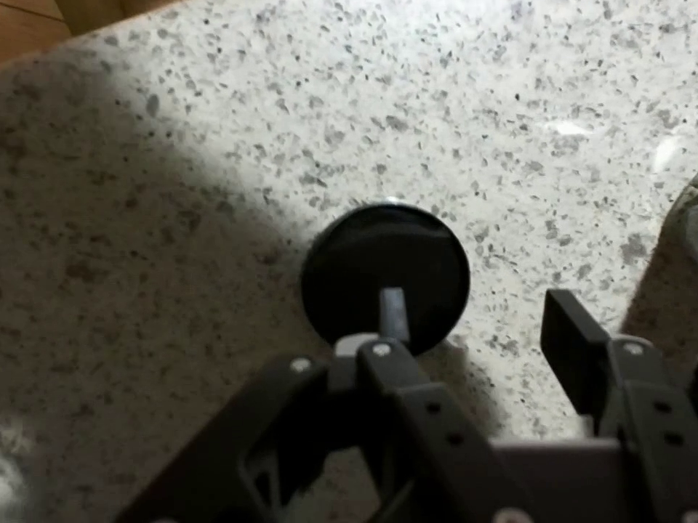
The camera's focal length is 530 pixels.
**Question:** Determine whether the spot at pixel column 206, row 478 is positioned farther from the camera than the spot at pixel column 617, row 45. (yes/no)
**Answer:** No.

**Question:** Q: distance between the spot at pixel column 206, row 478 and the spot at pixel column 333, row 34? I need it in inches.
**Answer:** ~7.5 inches.

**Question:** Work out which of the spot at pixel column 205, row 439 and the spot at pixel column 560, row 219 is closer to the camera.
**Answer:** The spot at pixel column 205, row 439.

